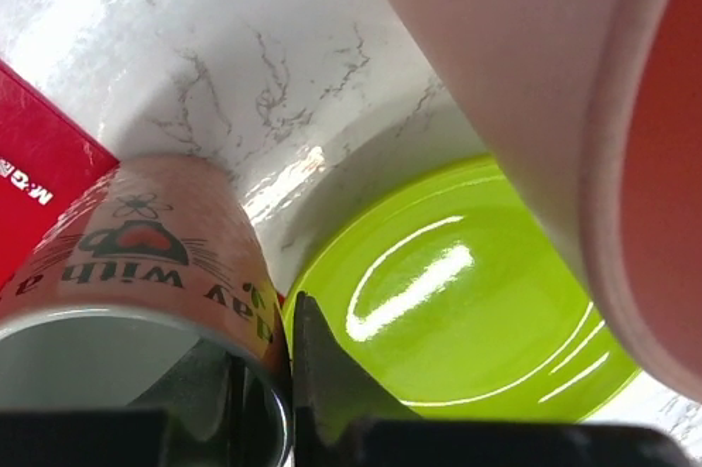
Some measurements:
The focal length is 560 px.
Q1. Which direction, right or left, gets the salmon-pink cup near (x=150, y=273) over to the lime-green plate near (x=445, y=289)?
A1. right

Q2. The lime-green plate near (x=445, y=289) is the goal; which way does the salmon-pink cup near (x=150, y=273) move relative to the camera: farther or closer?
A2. farther

